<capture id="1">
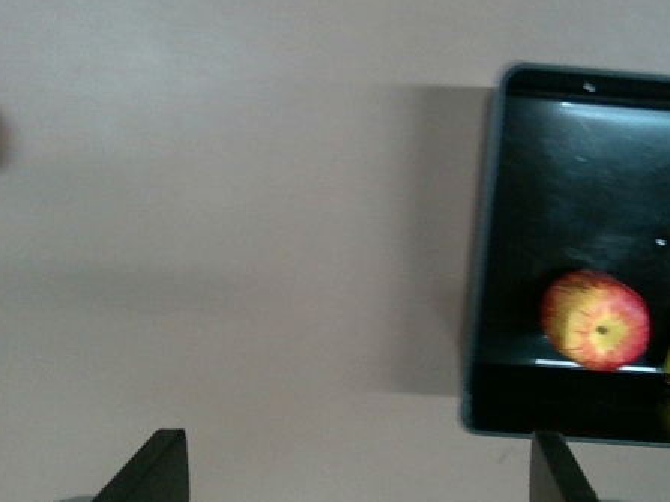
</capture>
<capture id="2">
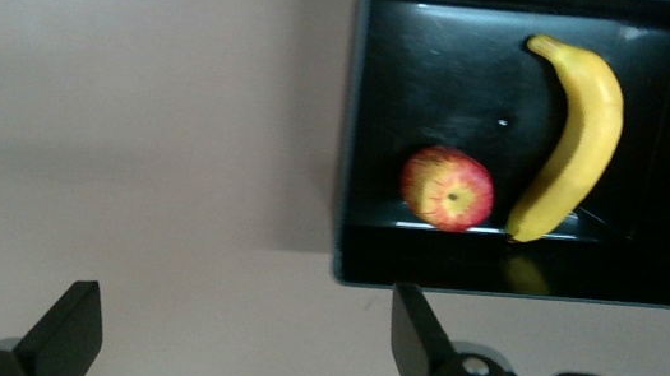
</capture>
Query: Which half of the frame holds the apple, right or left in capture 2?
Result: Right
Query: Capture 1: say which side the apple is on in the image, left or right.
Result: Right
